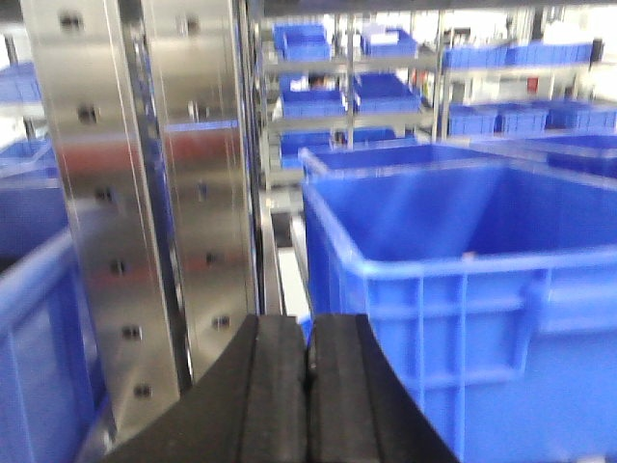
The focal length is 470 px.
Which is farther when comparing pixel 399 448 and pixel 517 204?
pixel 517 204

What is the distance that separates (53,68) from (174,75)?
0.06 meters

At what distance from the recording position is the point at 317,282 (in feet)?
1.96

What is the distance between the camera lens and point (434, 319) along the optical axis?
30.0 centimetres

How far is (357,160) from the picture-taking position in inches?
45.55

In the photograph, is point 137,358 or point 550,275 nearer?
point 550,275

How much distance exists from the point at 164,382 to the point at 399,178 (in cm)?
45.2

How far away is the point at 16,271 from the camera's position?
0.29 meters

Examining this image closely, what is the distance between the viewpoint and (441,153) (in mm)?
1113

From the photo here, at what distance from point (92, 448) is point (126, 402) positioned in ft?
0.14

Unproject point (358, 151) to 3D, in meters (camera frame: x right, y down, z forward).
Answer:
(0.131, -0.134, 1.123)

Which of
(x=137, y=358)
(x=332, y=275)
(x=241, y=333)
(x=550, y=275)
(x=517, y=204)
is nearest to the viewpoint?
(x=241, y=333)

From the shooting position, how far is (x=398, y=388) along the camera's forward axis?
3.31 inches

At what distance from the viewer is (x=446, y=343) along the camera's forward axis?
1.004 feet

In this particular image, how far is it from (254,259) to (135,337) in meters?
0.09

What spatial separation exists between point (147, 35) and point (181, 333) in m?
0.20

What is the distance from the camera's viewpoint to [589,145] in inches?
40.16

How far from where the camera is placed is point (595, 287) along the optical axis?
0.30 meters

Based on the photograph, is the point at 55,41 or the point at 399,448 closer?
the point at 399,448

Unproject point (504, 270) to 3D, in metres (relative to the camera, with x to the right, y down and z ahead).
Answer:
(0.121, 0.036, 0.290)

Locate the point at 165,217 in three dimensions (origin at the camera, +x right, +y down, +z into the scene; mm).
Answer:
(-87, 5, 307)

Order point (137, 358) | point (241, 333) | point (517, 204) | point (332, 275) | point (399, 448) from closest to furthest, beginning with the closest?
point (399, 448), point (241, 333), point (137, 358), point (332, 275), point (517, 204)
